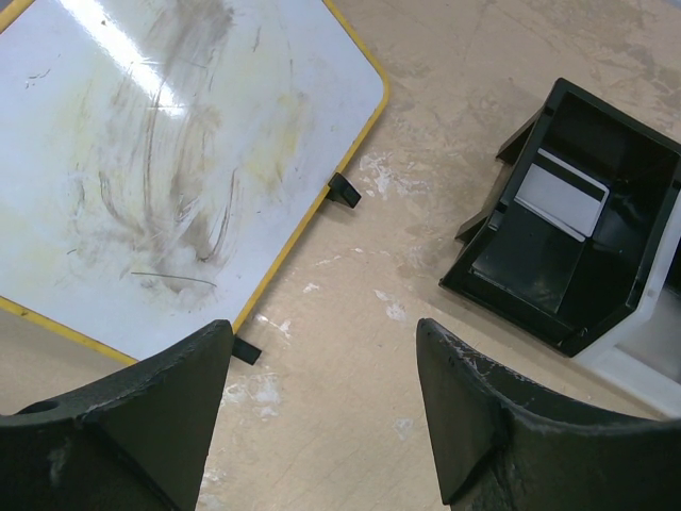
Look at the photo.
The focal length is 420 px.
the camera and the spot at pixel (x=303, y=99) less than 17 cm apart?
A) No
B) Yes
A) No

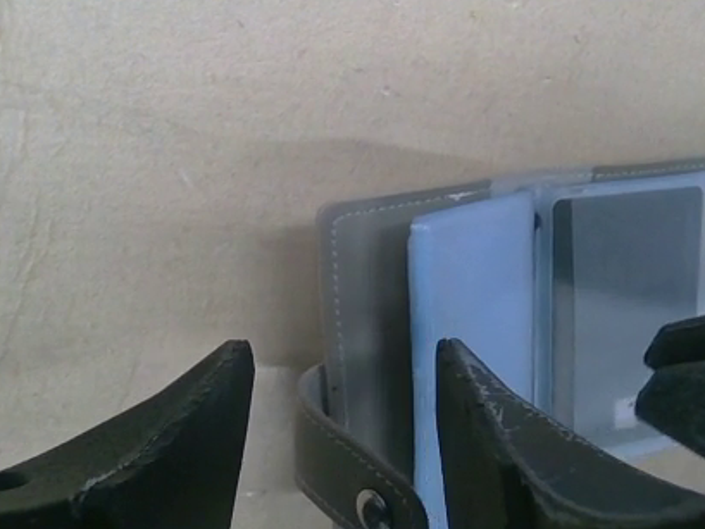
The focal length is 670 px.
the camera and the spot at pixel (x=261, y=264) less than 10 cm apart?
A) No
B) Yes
A) No

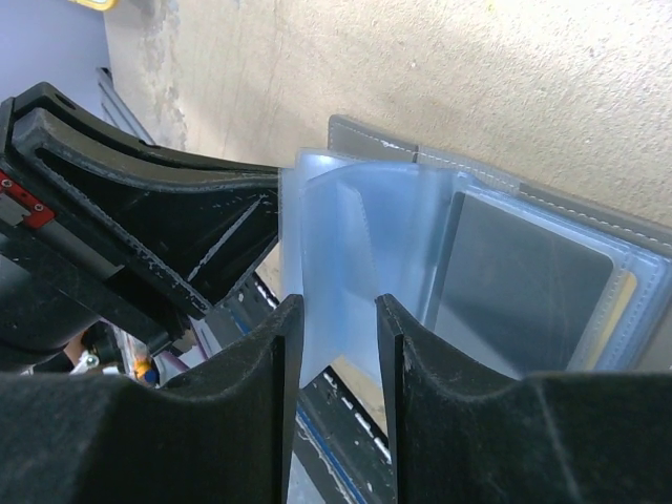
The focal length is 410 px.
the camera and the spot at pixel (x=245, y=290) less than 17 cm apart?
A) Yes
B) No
B) No

